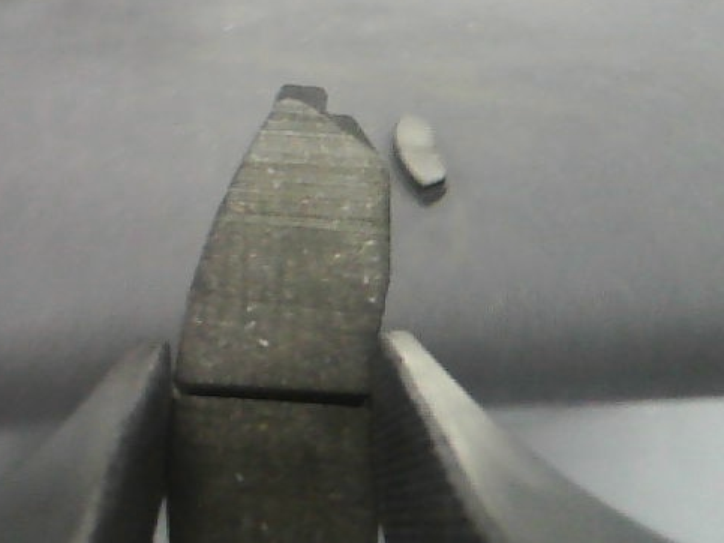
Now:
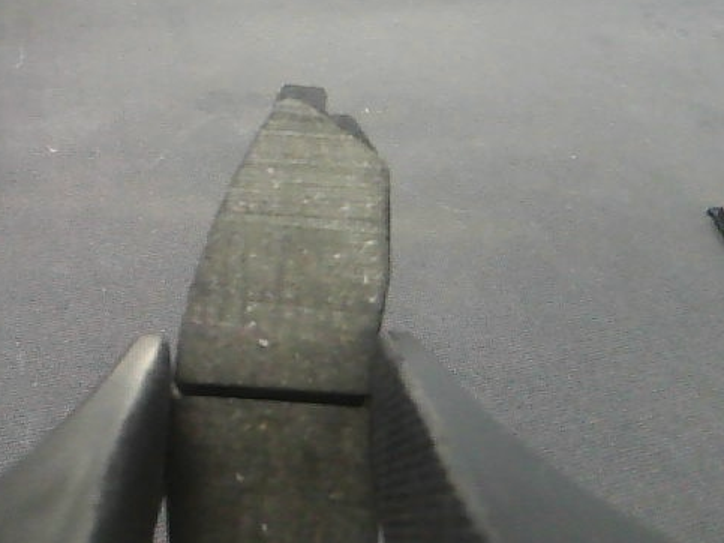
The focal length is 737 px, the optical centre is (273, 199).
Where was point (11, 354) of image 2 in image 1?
[200, 128]
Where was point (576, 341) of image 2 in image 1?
[600, 170]
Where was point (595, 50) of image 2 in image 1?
[683, 3]
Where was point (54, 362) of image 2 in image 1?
[228, 135]
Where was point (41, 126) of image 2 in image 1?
[221, 13]
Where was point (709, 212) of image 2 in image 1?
out of view
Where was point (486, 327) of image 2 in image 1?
[533, 155]
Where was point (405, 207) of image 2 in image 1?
[488, 85]
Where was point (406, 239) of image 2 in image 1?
[485, 102]
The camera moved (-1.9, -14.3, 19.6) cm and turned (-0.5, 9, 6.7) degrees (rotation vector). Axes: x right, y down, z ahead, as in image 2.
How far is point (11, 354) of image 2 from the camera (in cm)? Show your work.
In image 1: (200, 128)
Lens distortion: small
Corrected for the turn = (200, 128) rotated by (0.5, -9, -6.7) degrees = (72, 136)
Shift in y = 136 - 354 = -218 px
Pixels from centre = 136 - 199 = -63 px
Depth = (focal length * move down - pixels from centre * move ahead) / shift = (737 * (-14.3) - (-63) * 19.6) / (-218) = (-10539.1 - (-1234.8)) / (-218) = -9304.3 / (-218) = 42.7 cm
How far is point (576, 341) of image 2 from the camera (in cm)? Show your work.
In image 1: (600, 170)
Lens distortion: small
Corrected for the turn = (600, 170) rotated by (0.5, -9, -6.7) degrees = (464, 136)
Shift in y = 136 - 341 = -205 px
Pixels from centre = 136 - 199 = -63 px
Depth = (focal length * move down - pixels from centre * move ahead) / shift = (737 * (-14.3) - (-63) * 19.6) / (-205) = (-10539.1 - (-1234.8)) / (-205) = -9304.3 / (-205) = 45.4 cm
